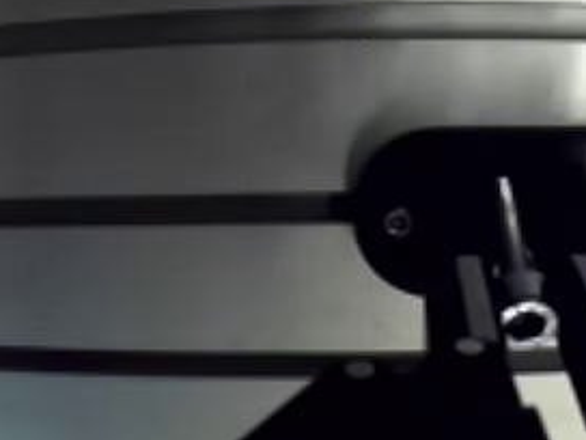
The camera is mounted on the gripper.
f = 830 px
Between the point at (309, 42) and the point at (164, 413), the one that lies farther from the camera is the point at (164, 413).
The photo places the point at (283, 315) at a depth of 236 mm.
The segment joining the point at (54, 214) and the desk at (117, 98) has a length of 44 mm.
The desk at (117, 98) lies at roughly 215 mm from the camera.
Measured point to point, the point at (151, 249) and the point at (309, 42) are 73 mm apart.
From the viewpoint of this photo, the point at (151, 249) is 232 mm away.
